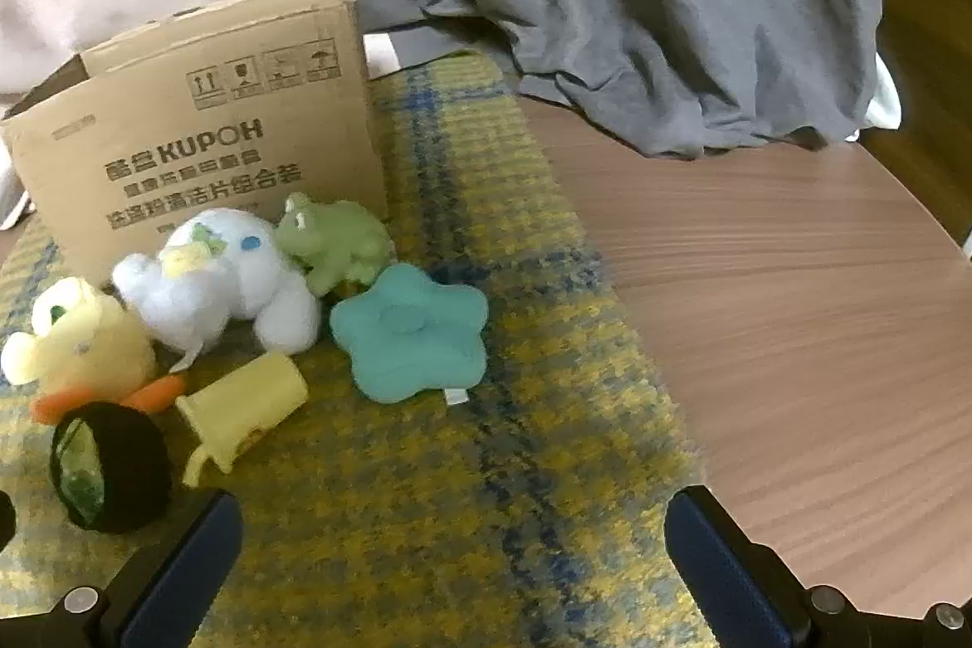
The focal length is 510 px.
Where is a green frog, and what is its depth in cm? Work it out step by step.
Position in the image: (332, 246)
Edges: (296, 264), (369, 212)
Span in pixels = √((369 − 296)² + (264 − 212)²) = 90 px
True span ≈ 4.8 cm
Distance = focal length × true span / span in pixels = 510 × 4.8 / 90 = 27.2 cm
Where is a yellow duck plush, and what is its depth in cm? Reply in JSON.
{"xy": [80, 345], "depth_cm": 19.9}
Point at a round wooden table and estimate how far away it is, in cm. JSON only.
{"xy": [818, 313], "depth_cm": 27.2}
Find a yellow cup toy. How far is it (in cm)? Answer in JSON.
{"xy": [246, 408], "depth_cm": 21.4}
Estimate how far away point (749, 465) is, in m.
0.213
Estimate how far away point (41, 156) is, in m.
0.222
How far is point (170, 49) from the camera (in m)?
0.206
